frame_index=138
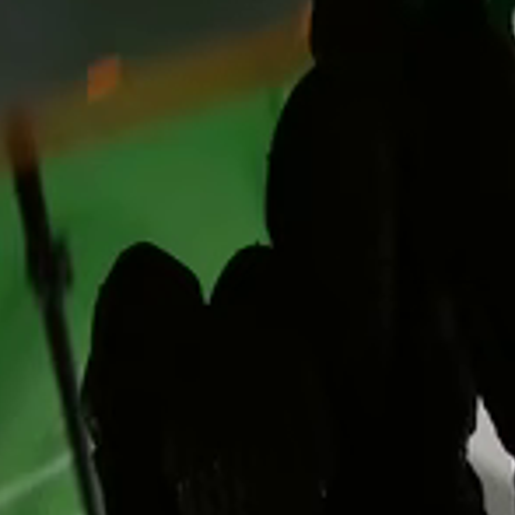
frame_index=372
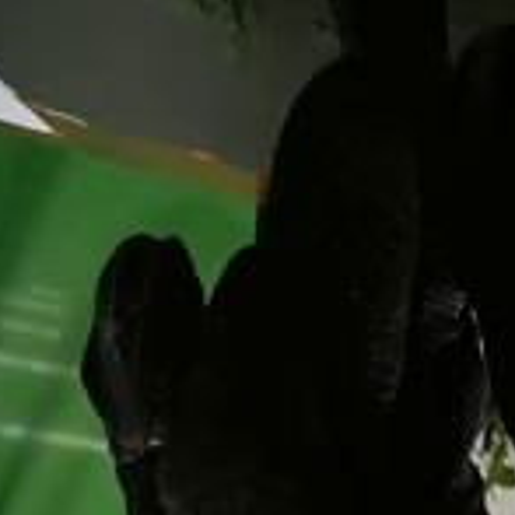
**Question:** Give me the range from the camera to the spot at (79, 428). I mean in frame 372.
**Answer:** The camera is 124.1 cm from the spot at (79, 428).

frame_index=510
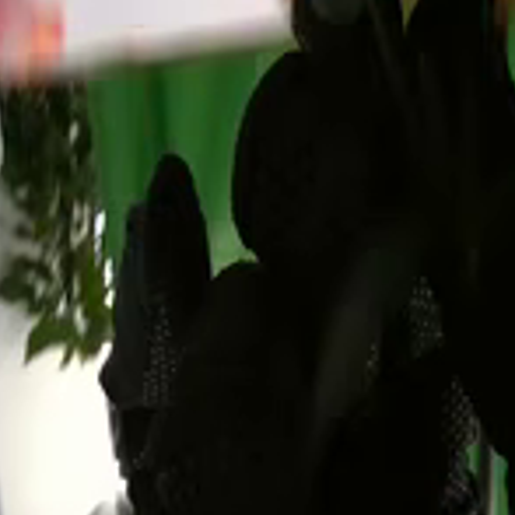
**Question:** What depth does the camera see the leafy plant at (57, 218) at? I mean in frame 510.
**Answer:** It's roughly 287.2 cm from the lens.

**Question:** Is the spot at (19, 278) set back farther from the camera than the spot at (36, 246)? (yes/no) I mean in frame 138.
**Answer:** yes

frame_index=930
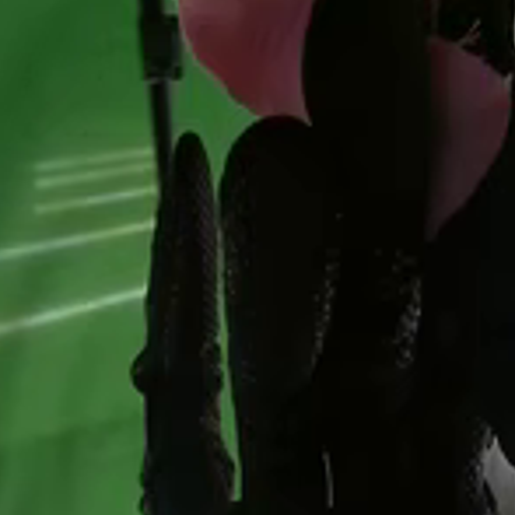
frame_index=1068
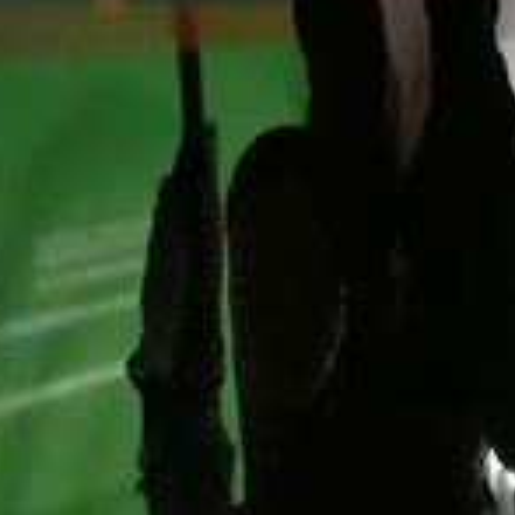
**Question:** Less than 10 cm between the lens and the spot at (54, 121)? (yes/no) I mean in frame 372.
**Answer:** no

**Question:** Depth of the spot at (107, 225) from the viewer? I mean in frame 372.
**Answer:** Maybe 123.2 cm.

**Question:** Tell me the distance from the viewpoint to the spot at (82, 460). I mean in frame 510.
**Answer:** 338.1 cm or so.

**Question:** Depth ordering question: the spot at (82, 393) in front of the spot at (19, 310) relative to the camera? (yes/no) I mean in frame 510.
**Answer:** no

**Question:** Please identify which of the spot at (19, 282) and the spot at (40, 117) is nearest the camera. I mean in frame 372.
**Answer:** That would be the spot at (40, 117).

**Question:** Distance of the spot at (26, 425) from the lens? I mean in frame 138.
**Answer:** Somewhere near 115.2 cm.

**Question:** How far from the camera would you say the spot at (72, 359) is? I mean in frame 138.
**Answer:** It's 41.0 cm away.

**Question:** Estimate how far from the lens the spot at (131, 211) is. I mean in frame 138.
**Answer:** It's about 120.3 cm away.

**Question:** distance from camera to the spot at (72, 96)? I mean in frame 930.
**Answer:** Its depth is about 109.4 cm.

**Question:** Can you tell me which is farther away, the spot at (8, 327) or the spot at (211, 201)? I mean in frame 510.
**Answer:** It would be the spot at (8, 327).

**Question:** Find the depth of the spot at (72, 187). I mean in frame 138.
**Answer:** Roughly 114.7 cm from the viewpoint.

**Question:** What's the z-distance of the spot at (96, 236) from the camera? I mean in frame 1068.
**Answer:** 117.8 cm, roughly.

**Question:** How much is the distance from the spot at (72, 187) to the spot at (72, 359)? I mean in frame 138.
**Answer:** About 81.6 cm apart.

